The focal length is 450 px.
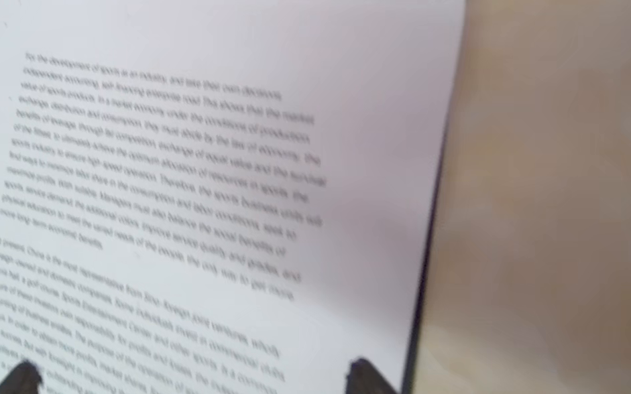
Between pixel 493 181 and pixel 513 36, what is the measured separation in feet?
0.139

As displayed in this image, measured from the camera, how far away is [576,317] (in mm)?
156

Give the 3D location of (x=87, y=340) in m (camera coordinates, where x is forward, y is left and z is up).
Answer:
(0.180, 0.095, -0.057)

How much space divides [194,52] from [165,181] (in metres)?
0.050

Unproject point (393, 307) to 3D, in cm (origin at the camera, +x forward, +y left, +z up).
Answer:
(16.0, -2.1, -3.1)

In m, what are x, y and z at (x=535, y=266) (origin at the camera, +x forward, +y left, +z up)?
(0.157, -0.060, -0.017)

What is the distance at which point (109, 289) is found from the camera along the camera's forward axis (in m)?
0.178

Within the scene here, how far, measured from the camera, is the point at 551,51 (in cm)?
15.5

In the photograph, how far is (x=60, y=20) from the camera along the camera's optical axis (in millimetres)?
177

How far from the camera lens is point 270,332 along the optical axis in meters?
0.166

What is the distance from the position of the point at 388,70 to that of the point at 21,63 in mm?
160

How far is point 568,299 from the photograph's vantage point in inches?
6.14

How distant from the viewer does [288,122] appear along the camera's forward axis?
16.4cm

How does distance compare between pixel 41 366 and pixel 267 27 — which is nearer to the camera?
pixel 267 27

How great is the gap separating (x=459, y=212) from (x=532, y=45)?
0.052 meters

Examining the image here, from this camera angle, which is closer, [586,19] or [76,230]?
[586,19]

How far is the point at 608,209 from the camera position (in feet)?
0.505

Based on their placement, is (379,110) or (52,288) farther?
(52,288)

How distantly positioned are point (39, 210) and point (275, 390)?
122mm

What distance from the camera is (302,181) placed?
6.40 inches

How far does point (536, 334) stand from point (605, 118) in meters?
0.061
